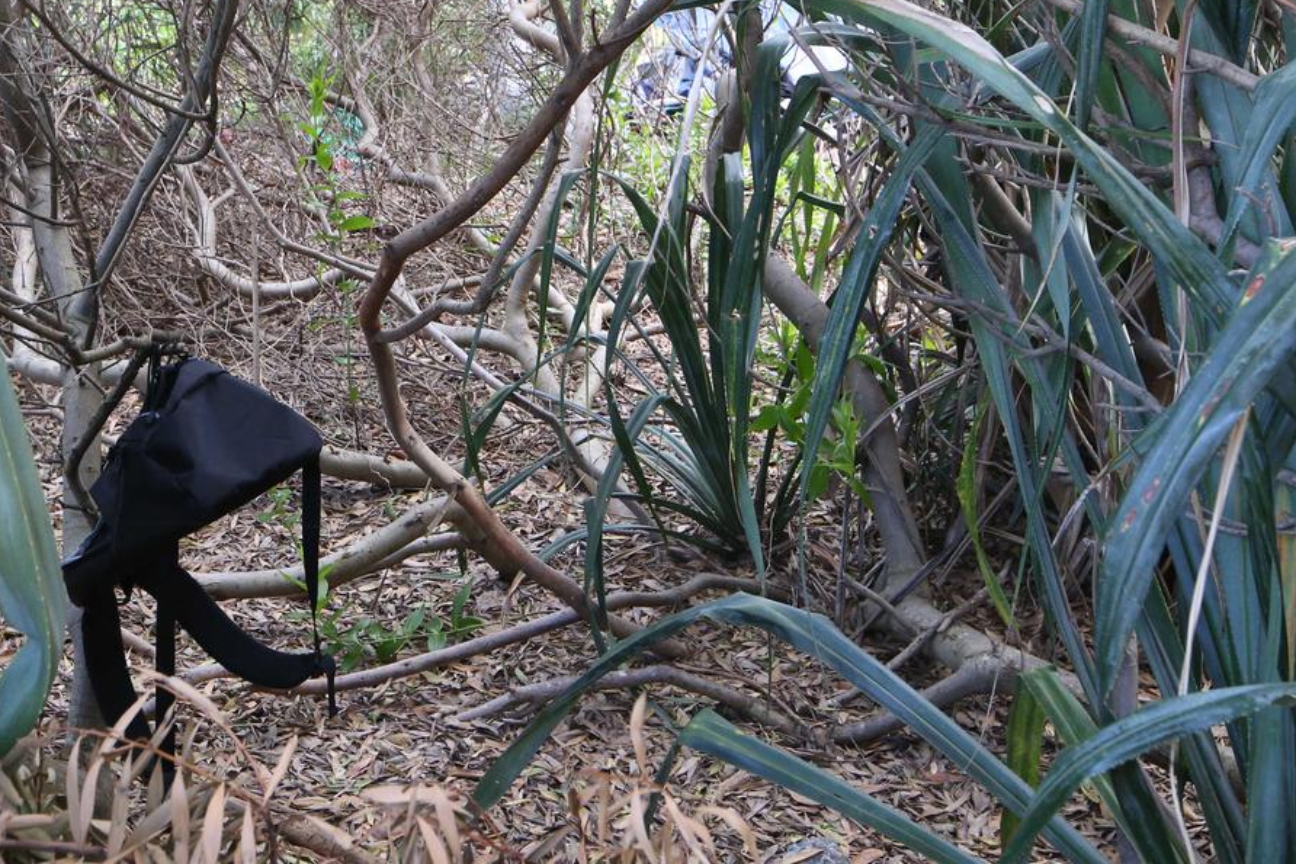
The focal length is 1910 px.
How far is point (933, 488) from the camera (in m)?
3.786
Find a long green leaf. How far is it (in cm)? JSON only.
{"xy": [808, 644], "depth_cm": 208.1}
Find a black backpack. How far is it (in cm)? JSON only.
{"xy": [179, 498], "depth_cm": 256.7}
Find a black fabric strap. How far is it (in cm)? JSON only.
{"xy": [314, 564], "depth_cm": 280.3}
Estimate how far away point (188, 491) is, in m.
2.567
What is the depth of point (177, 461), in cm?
258.8
